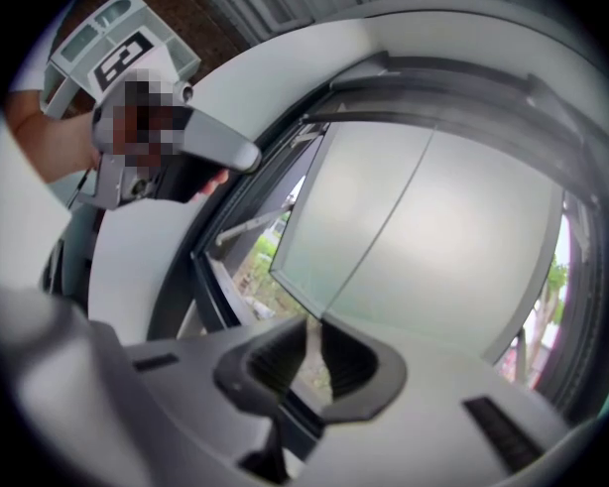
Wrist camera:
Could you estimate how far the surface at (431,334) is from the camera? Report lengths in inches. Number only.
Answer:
11.2
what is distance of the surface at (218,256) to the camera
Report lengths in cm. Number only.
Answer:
47.9
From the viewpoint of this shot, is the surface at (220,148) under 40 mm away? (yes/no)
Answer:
No
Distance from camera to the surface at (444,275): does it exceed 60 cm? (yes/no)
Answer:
No
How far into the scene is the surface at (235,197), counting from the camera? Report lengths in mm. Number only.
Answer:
398
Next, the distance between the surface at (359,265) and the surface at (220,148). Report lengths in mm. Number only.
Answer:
437
